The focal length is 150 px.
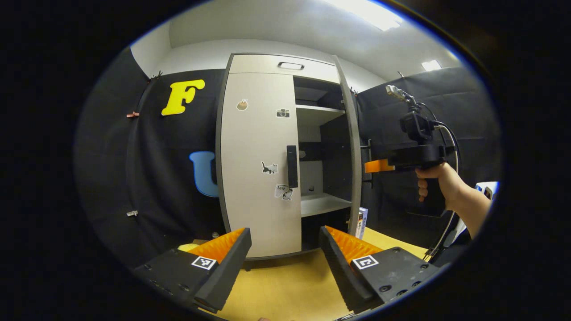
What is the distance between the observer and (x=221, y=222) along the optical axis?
2.427 ft

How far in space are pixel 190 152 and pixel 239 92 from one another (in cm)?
51.4

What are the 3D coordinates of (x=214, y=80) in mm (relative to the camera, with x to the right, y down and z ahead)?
(-460, -615, 709)

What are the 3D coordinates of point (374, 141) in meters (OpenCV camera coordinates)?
(0.533, -0.144, 0.721)

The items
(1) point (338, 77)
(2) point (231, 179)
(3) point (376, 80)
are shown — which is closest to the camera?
(2) point (231, 179)

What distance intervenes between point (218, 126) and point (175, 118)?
54.8 centimetres

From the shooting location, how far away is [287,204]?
0.462 metres

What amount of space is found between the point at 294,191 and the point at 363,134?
66.8 cm

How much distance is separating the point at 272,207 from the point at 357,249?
0.387 meters

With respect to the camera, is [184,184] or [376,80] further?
[376,80]

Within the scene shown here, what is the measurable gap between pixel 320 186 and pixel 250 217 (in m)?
0.503

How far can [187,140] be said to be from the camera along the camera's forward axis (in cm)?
67.7

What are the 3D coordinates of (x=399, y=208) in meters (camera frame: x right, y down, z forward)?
(0.588, 0.272, 0.524)

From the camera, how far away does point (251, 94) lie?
42.6 cm

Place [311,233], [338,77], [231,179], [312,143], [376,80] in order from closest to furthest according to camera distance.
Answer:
1. [231,179]
2. [338,77]
3. [311,233]
4. [312,143]
5. [376,80]

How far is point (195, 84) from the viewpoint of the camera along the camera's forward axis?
0.669 meters

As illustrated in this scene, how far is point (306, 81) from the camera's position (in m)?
0.523

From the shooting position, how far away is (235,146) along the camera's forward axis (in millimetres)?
413

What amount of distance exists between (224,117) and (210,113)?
1.429 ft

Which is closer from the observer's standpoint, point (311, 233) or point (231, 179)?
point (231, 179)

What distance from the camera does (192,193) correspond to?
69.1 cm

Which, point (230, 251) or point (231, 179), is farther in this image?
point (231, 179)

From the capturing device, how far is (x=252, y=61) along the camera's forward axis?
0.427m
